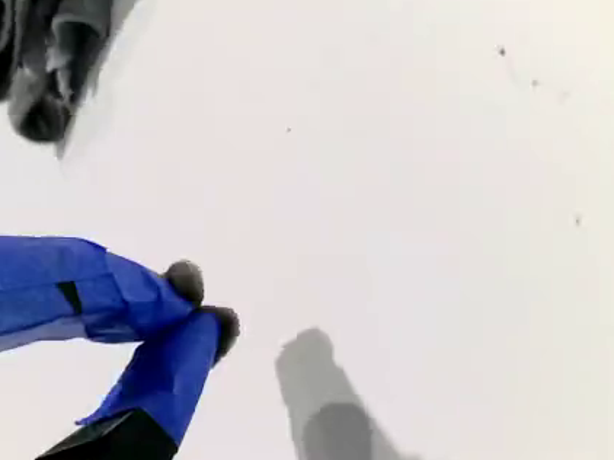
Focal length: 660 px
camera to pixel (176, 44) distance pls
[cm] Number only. 22.6
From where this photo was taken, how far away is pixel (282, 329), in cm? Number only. 15.4
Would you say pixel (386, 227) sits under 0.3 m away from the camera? Yes.
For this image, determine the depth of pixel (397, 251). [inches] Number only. 5.1
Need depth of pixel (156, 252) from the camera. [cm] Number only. 21.0
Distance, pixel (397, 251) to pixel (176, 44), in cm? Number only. 13.3
